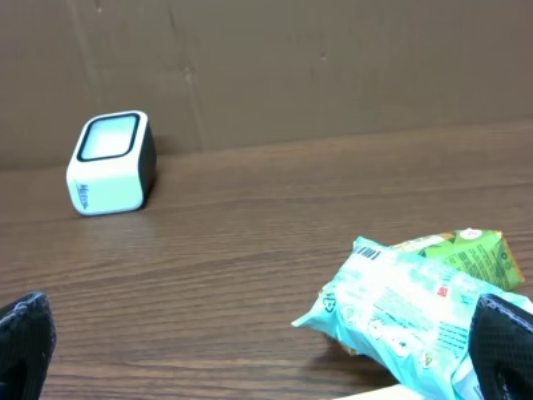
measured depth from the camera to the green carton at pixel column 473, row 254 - 0.290 meters
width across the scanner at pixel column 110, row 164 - 0.110 meters
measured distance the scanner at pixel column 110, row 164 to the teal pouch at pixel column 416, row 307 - 0.383 meters
